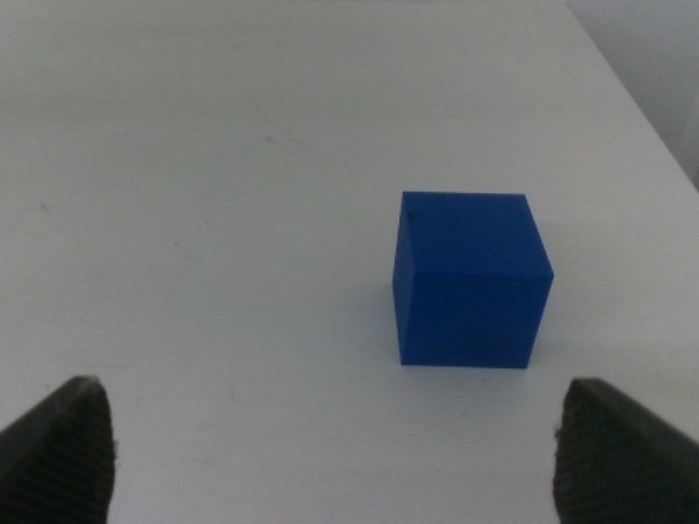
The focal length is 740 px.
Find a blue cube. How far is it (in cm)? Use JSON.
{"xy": [472, 264], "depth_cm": 27.4}
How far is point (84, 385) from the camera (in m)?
0.108
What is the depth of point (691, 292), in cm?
34.5
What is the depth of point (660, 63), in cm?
64.6
